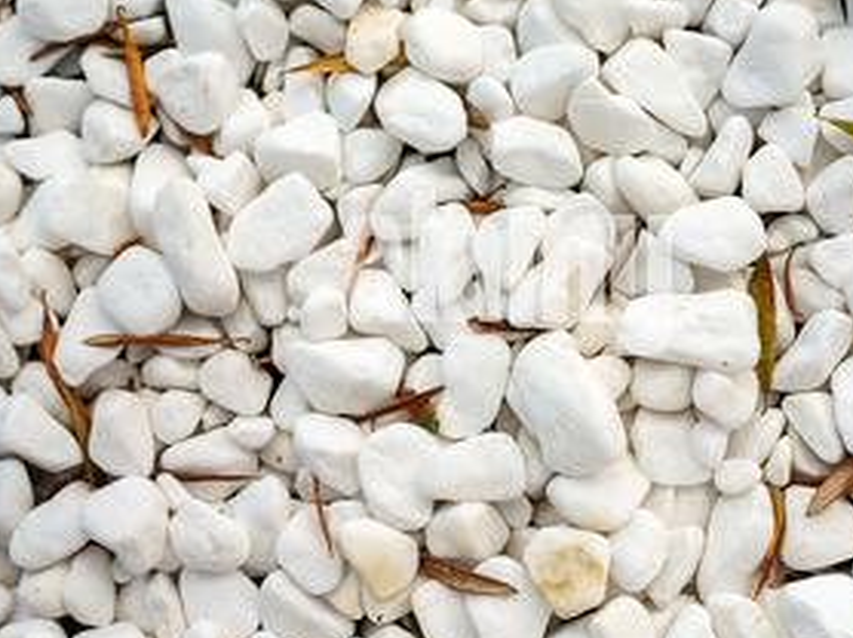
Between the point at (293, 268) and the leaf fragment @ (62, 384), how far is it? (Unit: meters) 0.100
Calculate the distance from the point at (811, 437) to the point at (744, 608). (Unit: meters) 0.072
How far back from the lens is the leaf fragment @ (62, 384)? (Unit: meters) 0.988
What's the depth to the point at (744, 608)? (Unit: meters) 0.955
